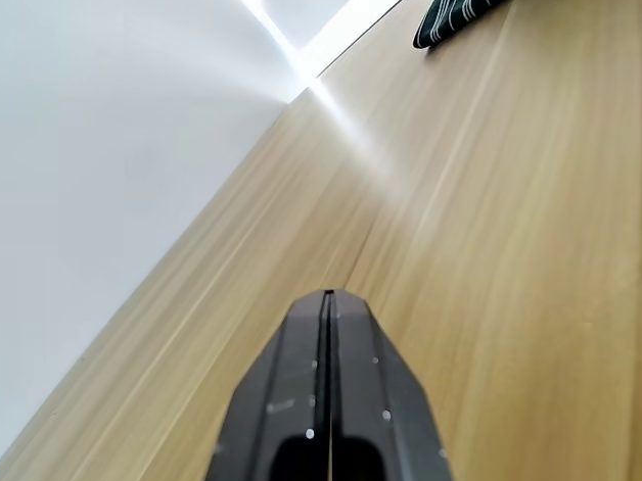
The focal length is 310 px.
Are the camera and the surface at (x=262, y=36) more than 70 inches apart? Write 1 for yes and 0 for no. 0
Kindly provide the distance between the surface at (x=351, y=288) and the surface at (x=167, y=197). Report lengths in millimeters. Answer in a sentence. The surface at (x=167, y=197) lies at a distance from the surface at (x=351, y=288) of about 628 millimeters.
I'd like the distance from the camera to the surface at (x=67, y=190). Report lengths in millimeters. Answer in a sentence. The range from the camera to the surface at (x=67, y=190) is 595 millimeters.
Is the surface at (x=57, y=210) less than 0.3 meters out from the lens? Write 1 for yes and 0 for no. 0
